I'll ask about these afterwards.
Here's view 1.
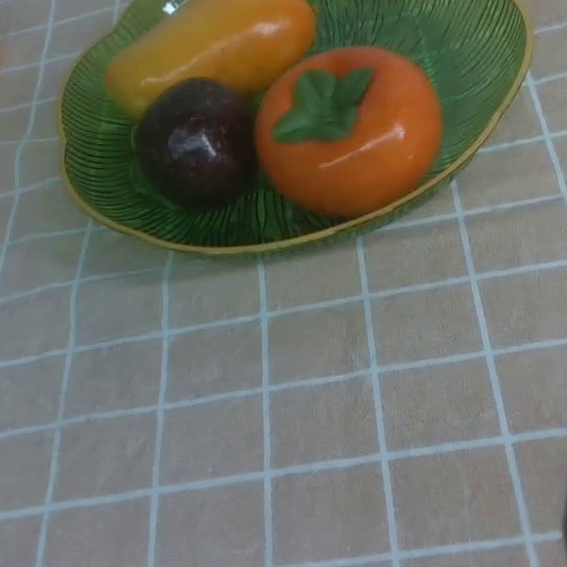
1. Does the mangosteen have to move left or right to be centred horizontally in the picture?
Right
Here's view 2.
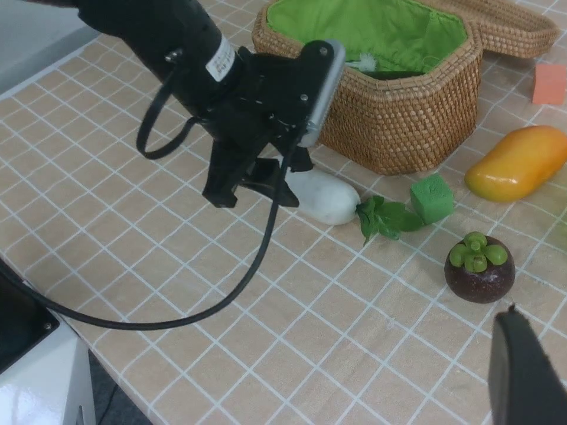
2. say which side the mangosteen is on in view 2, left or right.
Right
